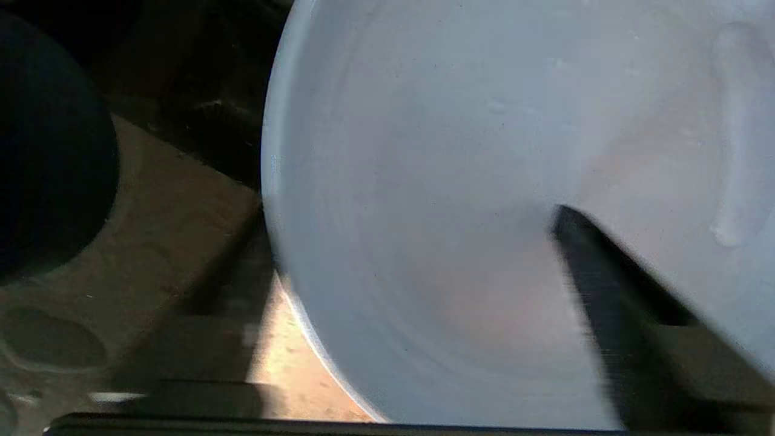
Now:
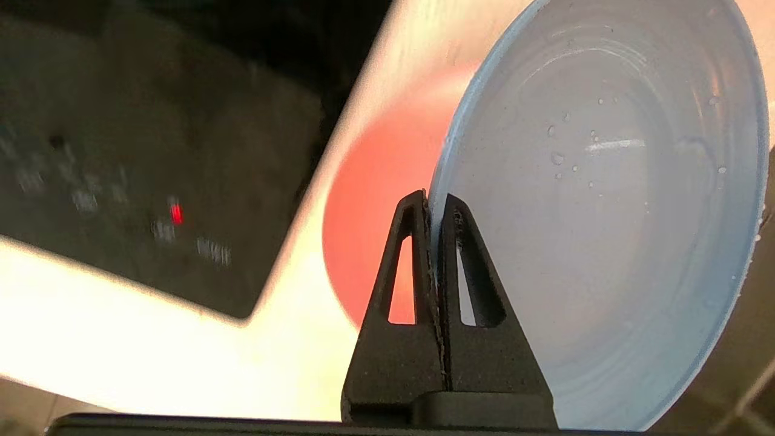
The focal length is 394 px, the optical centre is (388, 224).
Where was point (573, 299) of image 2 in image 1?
out of view
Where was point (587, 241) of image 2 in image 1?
out of view
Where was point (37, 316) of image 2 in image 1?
out of view
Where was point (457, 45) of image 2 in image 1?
out of view
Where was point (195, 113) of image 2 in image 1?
out of view
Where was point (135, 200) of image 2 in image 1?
out of view
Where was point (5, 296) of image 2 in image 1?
out of view
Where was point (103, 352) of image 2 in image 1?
out of view
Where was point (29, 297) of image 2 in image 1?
out of view
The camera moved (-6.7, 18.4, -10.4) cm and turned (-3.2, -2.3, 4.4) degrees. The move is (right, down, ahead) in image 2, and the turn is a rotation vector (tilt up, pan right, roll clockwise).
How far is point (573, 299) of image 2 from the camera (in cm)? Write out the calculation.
Same point in image 1: out of view, so can't triangulate
Depth by eye ≈ 19.8 cm
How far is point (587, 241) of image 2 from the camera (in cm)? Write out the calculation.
Same point in image 1: out of view, so can't triangulate
Depth by eye ≈ 19.2 cm
